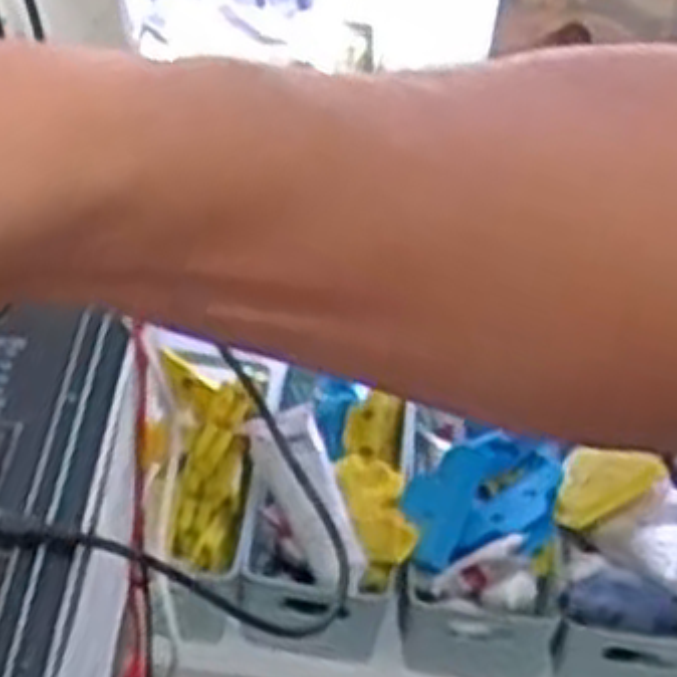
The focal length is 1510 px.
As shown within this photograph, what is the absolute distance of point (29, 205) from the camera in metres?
0.24

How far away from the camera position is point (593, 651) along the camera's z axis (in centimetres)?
105.2

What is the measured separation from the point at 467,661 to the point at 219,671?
0.17 meters

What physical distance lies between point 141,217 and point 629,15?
98.6 centimetres

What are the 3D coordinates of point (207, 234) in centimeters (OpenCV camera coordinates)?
(-2.3, -1.9, 26.8)

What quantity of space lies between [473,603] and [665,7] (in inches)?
18.93

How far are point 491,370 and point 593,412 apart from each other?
0.03 metres

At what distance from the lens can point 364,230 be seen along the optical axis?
287 mm

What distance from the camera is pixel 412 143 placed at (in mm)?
289

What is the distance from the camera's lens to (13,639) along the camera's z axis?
0.45 meters

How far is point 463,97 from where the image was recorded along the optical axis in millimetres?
303

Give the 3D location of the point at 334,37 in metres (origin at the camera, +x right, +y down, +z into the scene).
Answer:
(-0.003, -0.246, 1.220)

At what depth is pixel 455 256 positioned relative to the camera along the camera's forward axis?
0.992ft

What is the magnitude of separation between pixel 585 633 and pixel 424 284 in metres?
0.78

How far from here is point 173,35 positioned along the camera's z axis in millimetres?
1077

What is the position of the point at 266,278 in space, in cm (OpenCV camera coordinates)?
(-1.4, -1.1, 28.5)

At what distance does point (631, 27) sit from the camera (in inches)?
46.93
